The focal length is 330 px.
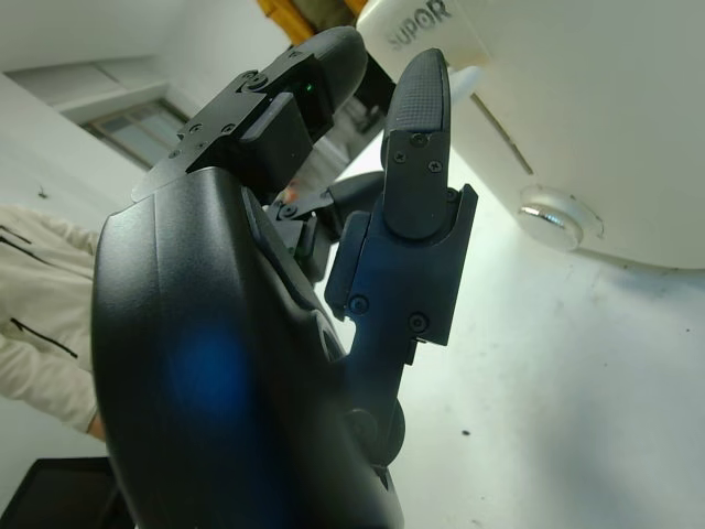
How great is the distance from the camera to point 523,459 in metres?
0.161

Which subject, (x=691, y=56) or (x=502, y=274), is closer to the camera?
(x=691, y=56)

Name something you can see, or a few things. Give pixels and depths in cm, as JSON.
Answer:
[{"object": "round knob", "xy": [561, 215], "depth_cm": 15.2}]

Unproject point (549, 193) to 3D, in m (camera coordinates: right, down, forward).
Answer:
(0.097, -0.030, 0.155)

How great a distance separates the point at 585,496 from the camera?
13.7 cm

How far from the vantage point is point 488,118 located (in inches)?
5.40

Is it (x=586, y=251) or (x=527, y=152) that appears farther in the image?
(x=586, y=251)

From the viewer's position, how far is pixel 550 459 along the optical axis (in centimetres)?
15.4

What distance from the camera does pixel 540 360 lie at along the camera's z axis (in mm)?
182

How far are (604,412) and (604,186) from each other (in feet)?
0.338

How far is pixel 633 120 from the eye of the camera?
105mm

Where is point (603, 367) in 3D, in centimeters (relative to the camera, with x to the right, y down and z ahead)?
(12.8, 5.5, 16.1)

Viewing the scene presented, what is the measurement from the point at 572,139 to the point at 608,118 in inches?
0.60

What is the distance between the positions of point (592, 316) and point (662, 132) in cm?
10.8

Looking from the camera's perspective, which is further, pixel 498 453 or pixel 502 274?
pixel 502 274

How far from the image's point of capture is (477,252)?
25.5 cm

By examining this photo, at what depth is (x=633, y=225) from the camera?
0.480 feet
